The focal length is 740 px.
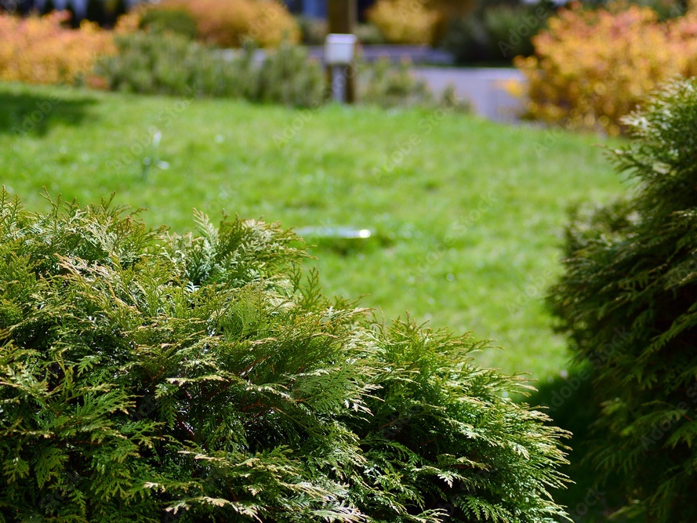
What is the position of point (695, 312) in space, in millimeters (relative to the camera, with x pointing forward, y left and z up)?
(3242, -1530, -224)

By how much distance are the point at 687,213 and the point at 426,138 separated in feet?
24.2

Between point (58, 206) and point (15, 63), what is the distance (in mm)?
12792

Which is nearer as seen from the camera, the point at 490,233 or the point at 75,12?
the point at 490,233

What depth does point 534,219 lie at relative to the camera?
8211 millimetres

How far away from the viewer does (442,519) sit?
2.25m

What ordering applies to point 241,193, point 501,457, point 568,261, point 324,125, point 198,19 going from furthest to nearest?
point 198,19 > point 324,125 > point 241,193 > point 568,261 > point 501,457

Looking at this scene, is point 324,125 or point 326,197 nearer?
point 326,197

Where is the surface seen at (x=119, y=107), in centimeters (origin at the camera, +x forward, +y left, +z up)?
(1016, 311, 210)

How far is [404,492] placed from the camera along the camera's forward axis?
85.9 inches

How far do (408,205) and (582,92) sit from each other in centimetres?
628

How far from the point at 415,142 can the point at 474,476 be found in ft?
26.9

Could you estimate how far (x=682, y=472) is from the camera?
133 inches

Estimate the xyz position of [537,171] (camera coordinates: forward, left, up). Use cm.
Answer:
(963, -246, 118)

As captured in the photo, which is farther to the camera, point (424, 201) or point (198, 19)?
point (198, 19)

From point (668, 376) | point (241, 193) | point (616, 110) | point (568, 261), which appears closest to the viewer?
point (668, 376)

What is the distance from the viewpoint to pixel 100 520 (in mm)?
1972

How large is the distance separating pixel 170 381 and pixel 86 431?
26 cm

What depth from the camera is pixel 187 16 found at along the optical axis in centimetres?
2585

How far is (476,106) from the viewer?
16.8 m

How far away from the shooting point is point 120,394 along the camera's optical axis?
2.03 meters

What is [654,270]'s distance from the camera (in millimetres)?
3399

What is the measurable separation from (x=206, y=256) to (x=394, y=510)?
1094 mm
